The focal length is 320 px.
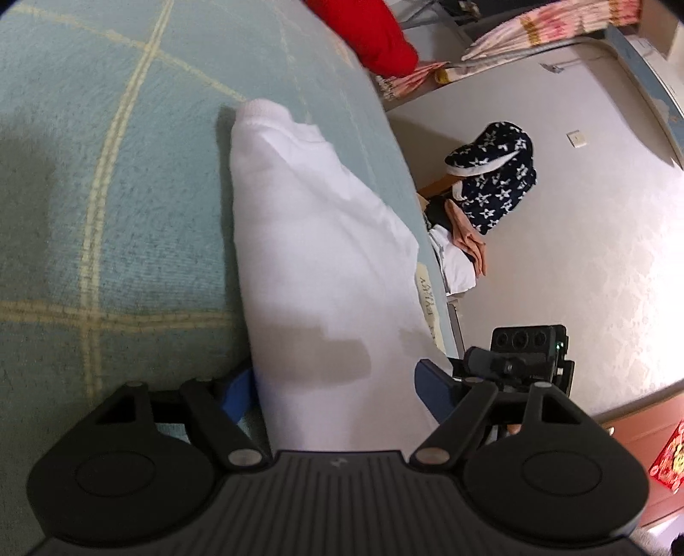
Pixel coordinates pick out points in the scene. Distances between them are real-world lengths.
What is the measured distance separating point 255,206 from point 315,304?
0.056 meters

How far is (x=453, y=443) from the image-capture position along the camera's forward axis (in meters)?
0.066

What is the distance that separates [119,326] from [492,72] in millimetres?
1965

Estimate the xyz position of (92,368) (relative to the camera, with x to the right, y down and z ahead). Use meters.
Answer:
(-0.080, 0.026, 0.078)

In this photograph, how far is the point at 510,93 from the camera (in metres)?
1.270

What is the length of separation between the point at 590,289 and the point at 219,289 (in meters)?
1.549

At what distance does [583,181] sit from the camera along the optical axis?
3.648 ft

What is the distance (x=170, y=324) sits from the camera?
11.1 cm

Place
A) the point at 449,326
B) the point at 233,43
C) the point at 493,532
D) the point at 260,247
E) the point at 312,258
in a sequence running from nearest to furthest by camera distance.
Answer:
the point at 493,532 → the point at 260,247 → the point at 312,258 → the point at 233,43 → the point at 449,326

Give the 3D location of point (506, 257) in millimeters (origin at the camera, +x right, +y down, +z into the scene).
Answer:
(775, -144, 1319)

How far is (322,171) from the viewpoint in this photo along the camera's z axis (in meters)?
0.205

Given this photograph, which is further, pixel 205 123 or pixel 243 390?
pixel 205 123

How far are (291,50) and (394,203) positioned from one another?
258 millimetres

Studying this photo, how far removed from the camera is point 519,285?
1.290 m

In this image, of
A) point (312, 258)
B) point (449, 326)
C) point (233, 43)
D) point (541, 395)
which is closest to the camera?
point (541, 395)

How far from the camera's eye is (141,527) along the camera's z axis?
37 millimetres

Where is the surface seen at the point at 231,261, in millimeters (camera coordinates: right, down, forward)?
(-52, -13, 149)

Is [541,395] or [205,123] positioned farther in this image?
[205,123]

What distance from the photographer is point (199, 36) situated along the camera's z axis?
163mm

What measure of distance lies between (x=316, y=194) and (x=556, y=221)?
145.5 cm

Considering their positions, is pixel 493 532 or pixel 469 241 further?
pixel 469 241

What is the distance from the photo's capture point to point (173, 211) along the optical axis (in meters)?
0.125

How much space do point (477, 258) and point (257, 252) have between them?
3.638ft
